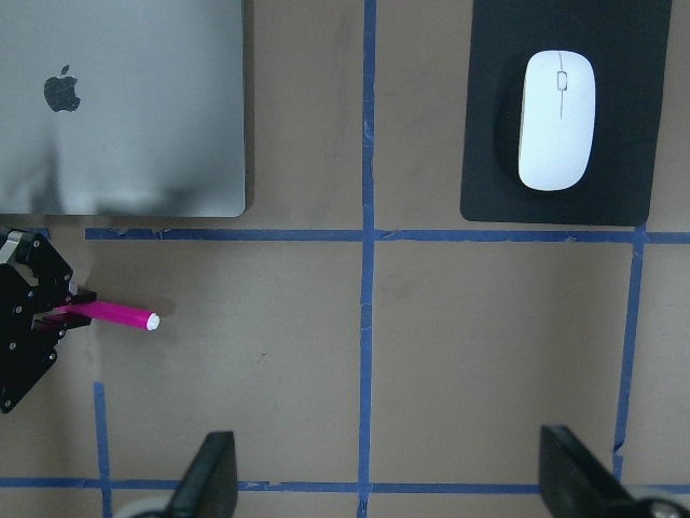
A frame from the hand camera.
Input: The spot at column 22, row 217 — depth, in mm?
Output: 442 mm
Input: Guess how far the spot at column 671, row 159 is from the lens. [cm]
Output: 42.7 cm
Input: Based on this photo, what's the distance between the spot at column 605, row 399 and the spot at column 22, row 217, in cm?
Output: 55.1 cm
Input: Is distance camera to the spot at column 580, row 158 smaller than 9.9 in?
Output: no
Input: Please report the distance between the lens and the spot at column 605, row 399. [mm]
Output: 460 mm
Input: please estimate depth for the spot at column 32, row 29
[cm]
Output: 41.0 cm
